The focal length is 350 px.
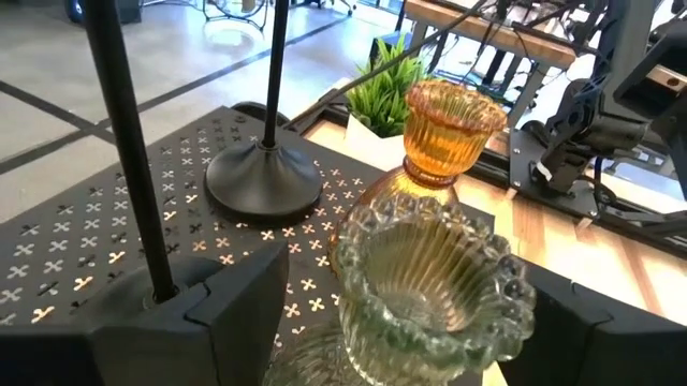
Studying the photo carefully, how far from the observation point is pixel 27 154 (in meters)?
1.31

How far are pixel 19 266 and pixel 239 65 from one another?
2395mm

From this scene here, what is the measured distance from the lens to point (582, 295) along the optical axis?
69mm

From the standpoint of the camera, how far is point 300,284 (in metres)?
0.16

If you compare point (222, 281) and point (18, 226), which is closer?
point (222, 281)

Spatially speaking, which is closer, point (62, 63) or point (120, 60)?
point (120, 60)

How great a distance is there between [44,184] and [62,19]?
5.719 ft

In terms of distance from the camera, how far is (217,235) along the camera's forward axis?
6.88 inches

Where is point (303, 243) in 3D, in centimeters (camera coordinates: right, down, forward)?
(-2.2, 2.5, 18.1)

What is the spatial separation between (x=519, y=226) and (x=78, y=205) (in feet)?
1.56

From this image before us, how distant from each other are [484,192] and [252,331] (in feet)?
1.63

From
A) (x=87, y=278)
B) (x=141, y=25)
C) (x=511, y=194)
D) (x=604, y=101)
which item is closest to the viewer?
(x=87, y=278)

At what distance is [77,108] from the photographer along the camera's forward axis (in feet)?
5.24

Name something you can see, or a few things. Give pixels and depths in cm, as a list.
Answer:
- green holder (423,290): 7.9 cm
- amber holder (449,128): 12.3 cm

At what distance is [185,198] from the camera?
18.8cm

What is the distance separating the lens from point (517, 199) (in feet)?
1.71

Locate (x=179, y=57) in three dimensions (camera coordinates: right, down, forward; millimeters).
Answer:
(-1063, -889, 2206)

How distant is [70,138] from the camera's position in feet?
4.70
